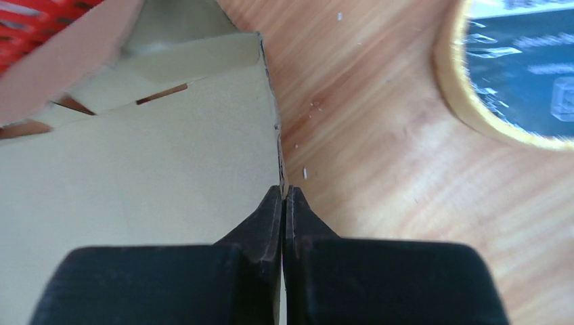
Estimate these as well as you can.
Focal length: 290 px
Q1. How far apart are pixel (304, 172) and pixel (552, 284) in real space, point to point (cm)? No need to be exact. Spell it out.
A1. Seventeen centimetres.

Q2. How much distance separates the camera from pixel (283, 118) (cm)? No need to be exact. Spell it out.
A2. Twenty-two centimetres.

Q3. How much distance lies between pixel (158, 47) and pixel (112, 219), point to point (cm)? No need to be exact. Spell it out.
A3. Seventeen centimetres.

Q4. Is pixel (158, 47) more distant from the camera than 30 centimetres? True or false?
A4. False.

Q5. distance from camera to pixel (552, 284) (cm)? No need to be exact. Spell it out.
A5. Eighteen centimetres.

Q6. What's the depth to pixel (304, 172) (cm)? No need to be exact. Spell it out.
A6. Twenty-two centimetres.

